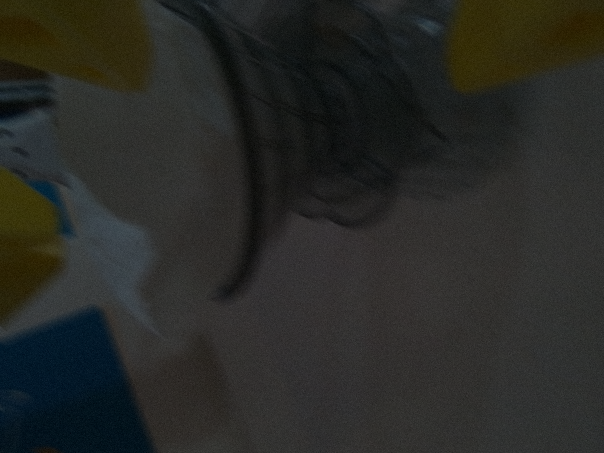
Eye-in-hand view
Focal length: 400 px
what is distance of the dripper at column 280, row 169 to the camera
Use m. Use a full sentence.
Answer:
Along the camera's viewing axis, the dripper at column 280, row 169 is 0.108 meters out.
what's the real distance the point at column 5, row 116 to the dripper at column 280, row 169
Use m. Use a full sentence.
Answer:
The 3D distance between the point at column 5, row 116 and the dripper at column 280, row 169 comes to 0.686 meters.
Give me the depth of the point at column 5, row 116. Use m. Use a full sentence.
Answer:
The point at column 5, row 116 has a depth from the camera of 0.606 meters.
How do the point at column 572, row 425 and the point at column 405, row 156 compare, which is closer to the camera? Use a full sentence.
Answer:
In this photo, of the point at column 572, row 425 and the point at column 405, row 156, the one closer to the camera is the point at column 405, row 156.
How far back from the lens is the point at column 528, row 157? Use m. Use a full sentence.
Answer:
The point at column 528, row 157 appears at a camera distance of 0.206 meters.
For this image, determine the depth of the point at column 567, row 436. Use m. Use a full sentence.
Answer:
The camera depth at the point at column 567, row 436 is 0.232 meters.
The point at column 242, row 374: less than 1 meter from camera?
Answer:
yes
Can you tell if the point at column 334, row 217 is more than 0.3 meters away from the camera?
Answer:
no
